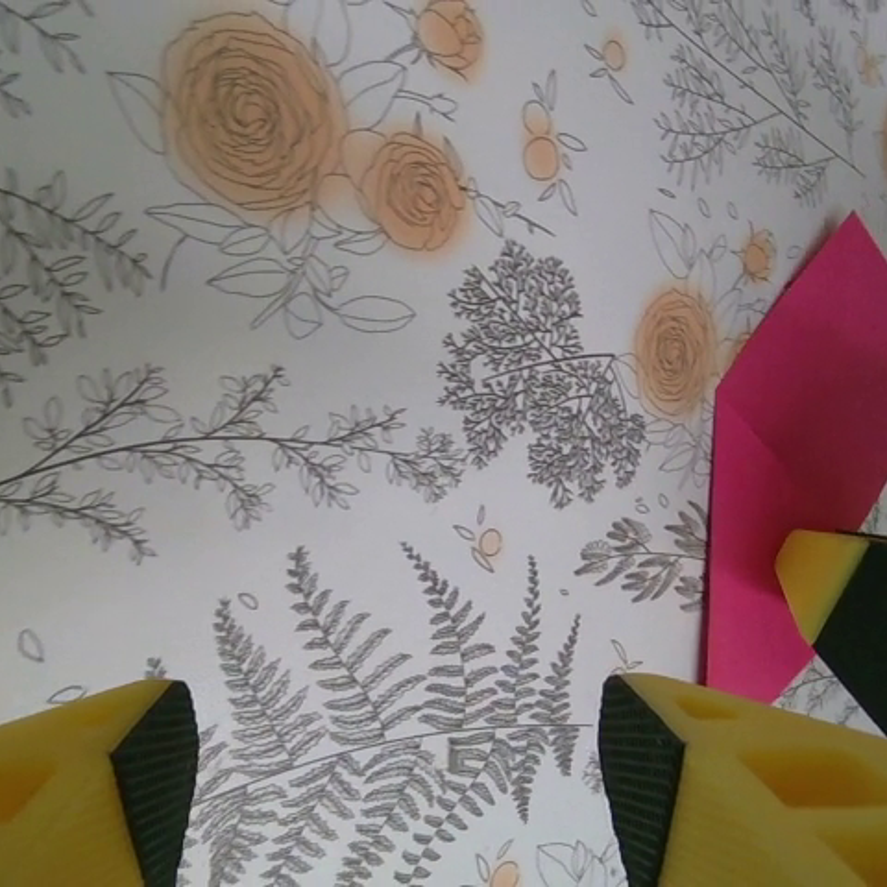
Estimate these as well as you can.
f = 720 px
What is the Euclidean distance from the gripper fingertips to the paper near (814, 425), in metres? around 0.244 m
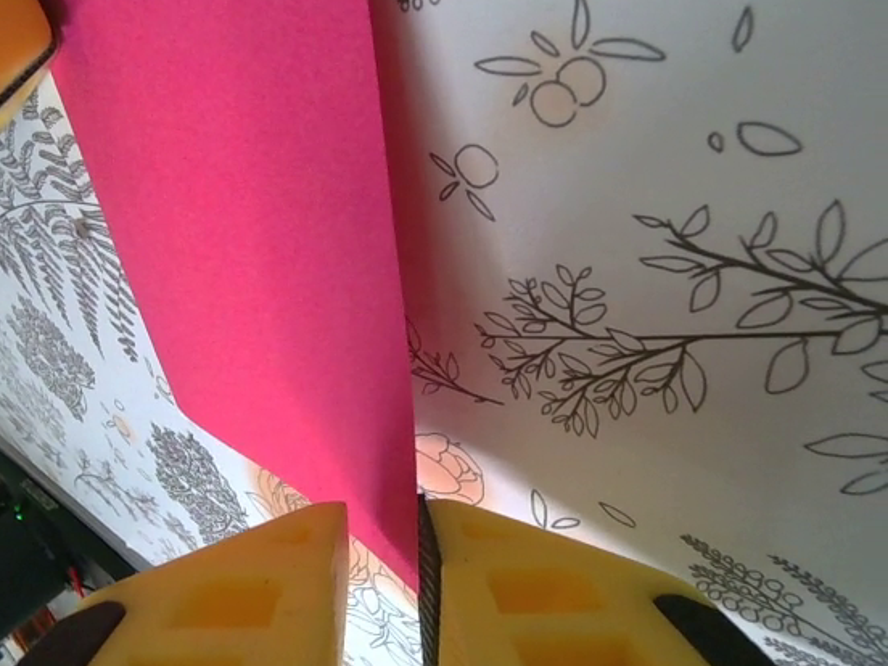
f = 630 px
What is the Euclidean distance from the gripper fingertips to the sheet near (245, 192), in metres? around 0.057 m
